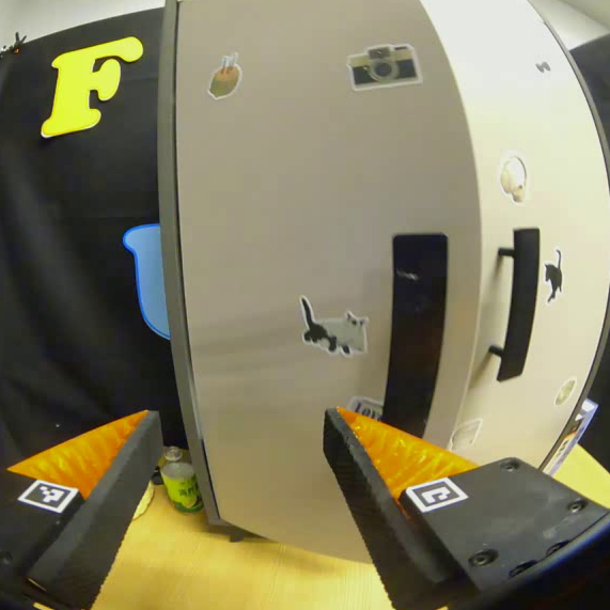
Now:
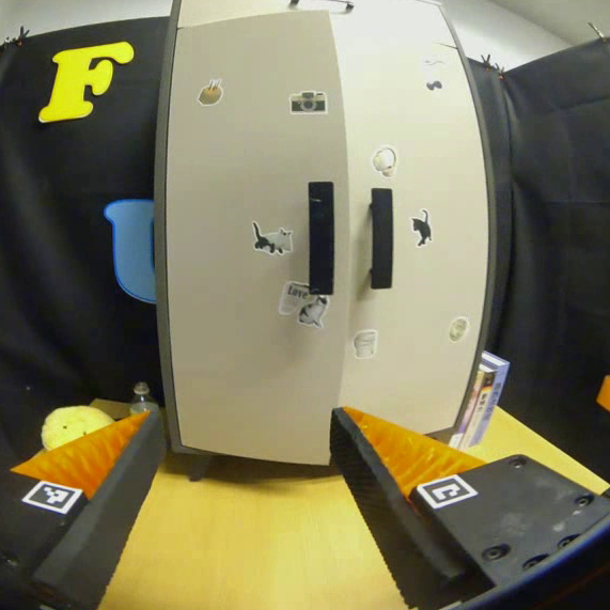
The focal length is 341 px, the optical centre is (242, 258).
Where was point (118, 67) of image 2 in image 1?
[125, 67]
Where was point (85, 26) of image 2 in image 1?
[87, 24]
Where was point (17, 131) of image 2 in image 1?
[20, 150]
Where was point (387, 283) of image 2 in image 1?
[511, 370]
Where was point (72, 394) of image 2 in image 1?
hidden
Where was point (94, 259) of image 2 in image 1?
[115, 292]
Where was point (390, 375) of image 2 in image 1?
[483, 459]
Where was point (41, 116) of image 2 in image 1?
[44, 131]
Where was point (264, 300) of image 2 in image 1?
[335, 401]
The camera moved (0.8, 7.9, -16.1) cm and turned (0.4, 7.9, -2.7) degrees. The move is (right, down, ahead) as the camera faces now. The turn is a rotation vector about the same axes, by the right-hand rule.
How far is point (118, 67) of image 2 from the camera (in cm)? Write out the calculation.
Match in image 1: (125, 67)
Lens distortion: too large to triangulate
Estimated depth: about 83.5 cm
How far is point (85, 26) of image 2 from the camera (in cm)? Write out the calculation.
Match in image 1: (87, 24)
Lens distortion: too large to triangulate
Estimated depth: about 81.8 cm
